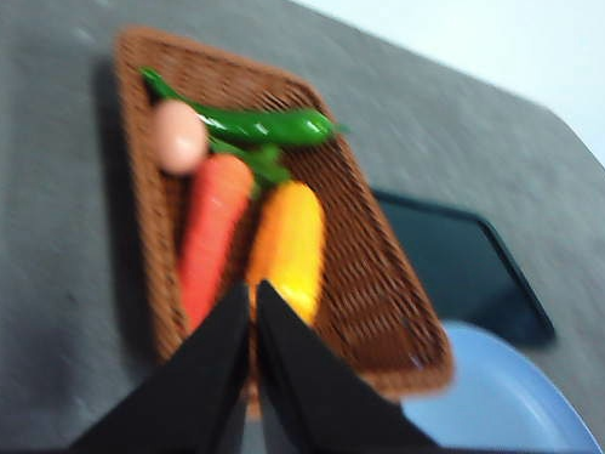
The camera is separated from the long glossy green pepper by 0.455 m.
Relative to the end effector, the tapered orange-red carrot falls on the left.
The round pinkish-orange fruit is positioned to the gripper's left.
Along where the gripper points, the separation between its tips and the tapered orange-red carrot is 0.205 m.
